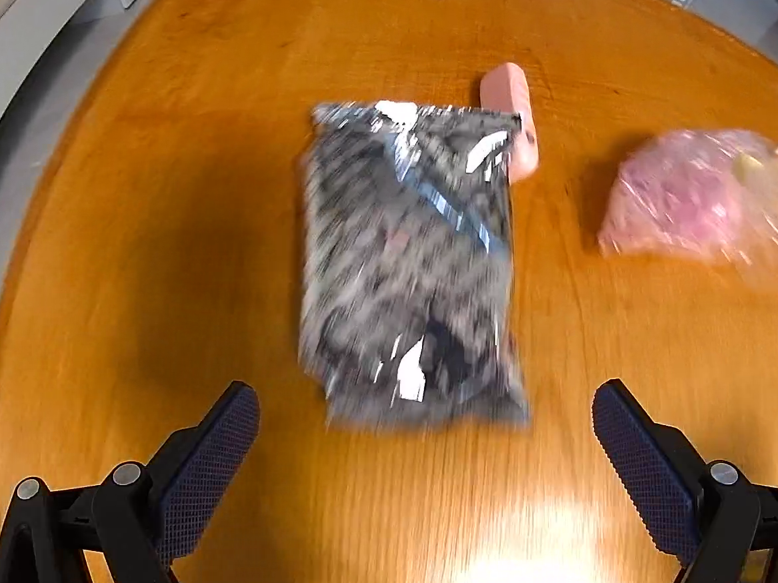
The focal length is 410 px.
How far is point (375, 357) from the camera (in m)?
0.136
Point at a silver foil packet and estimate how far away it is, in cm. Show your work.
Pixel: (406, 262)
Edges: (303, 256), (512, 260)
Apparent size = √((512 - 303)² + (260 - 256)²) = 209 px
True size ≈ 7.5 cm
Depth = focal length × true size / apparent size = 410 × 7.5 / 209 = 14.7 cm
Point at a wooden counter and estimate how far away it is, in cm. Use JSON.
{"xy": [226, 156], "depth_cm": 16.9}
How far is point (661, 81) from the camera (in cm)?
23.7
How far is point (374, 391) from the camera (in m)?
0.134
